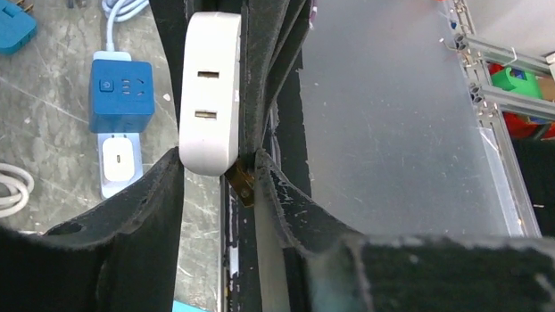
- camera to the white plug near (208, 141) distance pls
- 12.2 cm
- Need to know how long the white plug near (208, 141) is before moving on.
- 5.3 cm
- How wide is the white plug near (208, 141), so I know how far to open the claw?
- 1.8 cm
